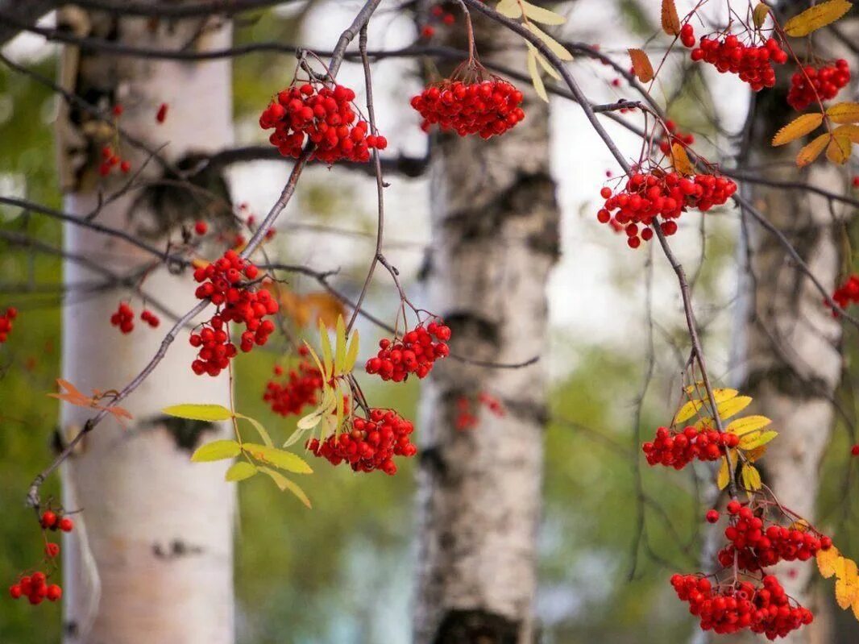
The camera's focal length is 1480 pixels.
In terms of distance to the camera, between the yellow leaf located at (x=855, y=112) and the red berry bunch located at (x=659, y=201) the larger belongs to the yellow leaf.
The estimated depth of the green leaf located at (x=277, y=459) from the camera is 36.6 inches.
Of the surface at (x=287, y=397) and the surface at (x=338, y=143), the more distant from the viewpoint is the surface at (x=287, y=397).
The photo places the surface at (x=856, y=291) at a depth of 57.9 inches.
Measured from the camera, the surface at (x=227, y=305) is 35.0 inches away.
